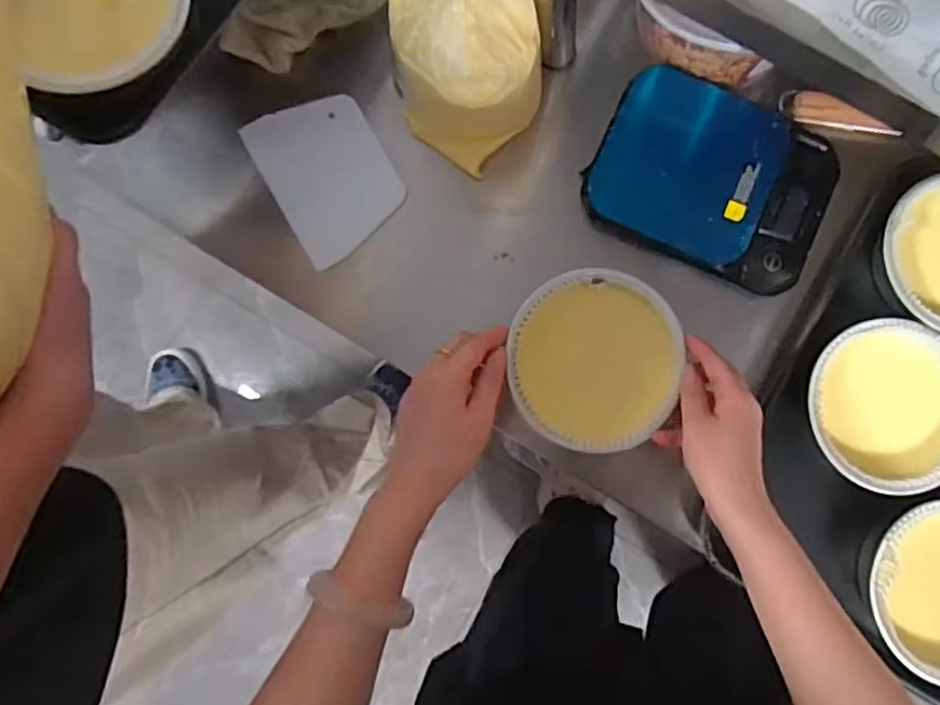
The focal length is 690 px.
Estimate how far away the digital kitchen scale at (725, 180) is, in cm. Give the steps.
Edges: (604, 132), (820, 224)
Physical size ≈ 21.0 cm
Apparent size = √((820 − 604)² + (224 − 132)²) = 235 px
Distance from the camera = focal length × physical size / apparent size = 690 × 21.0 / 235 = 61.7 cm
